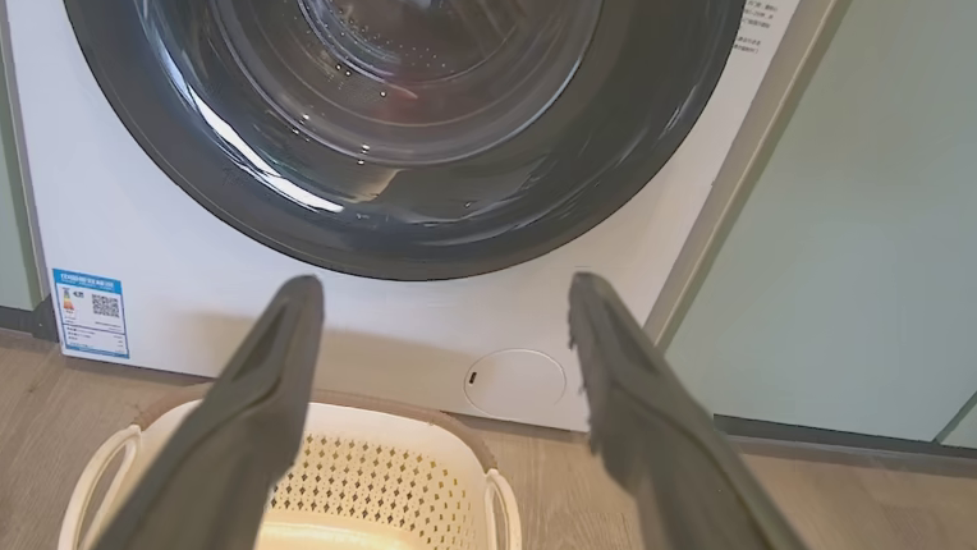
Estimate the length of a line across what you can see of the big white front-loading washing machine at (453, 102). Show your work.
Actual size ≈ 62.1 cm
Endpoints: (15, 102), (750, 102)
Size in pixels = 750 − 15 = 735 px
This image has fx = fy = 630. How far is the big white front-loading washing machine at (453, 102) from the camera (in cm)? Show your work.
Distance = focal length × actual size / size in pixels = 630 × 62.1 / 735 = 53.2 cm
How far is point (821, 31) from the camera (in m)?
0.502
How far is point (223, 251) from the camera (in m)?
0.608
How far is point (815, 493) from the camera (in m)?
0.791
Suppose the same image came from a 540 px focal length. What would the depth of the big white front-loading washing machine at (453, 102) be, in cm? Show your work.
Distance = focal length × actual size / size in pixels = 540 × 62.1 / 735 = 45.6 cm
